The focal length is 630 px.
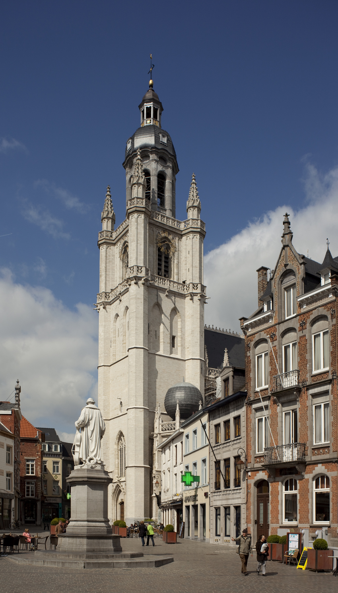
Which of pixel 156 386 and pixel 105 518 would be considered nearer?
pixel 105 518

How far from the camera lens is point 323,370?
2697 cm

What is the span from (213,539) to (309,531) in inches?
430

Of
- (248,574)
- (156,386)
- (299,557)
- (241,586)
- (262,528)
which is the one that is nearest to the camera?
(241,586)

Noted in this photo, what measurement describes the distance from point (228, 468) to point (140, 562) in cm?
1613

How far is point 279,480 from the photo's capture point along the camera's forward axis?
2856 centimetres

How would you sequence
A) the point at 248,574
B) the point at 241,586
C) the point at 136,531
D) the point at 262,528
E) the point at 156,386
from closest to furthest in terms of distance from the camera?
1. the point at 241,586
2. the point at 248,574
3. the point at 262,528
4. the point at 136,531
5. the point at 156,386

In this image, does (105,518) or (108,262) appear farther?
(108,262)

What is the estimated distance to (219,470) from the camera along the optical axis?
3591cm

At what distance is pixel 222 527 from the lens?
114 feet

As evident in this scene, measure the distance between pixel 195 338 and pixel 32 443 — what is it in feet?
85.6

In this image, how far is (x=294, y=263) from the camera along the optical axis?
3033cm

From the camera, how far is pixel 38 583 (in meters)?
15.2

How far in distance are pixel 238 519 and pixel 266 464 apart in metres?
5.78

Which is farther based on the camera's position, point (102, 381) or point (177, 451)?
point (102, 381)

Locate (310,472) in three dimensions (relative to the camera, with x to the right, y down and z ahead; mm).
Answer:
(6010, 7460, 26594)

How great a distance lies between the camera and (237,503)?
32.7m

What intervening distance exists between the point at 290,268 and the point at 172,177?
50081mm

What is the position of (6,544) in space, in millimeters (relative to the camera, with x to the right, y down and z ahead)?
(-6078, 9276, 23469)

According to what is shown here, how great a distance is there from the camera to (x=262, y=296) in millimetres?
33688

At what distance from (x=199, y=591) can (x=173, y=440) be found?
36.8 m

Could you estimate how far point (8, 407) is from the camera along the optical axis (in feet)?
202

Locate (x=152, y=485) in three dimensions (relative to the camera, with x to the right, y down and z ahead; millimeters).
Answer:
(-1632, 18217, 60562)
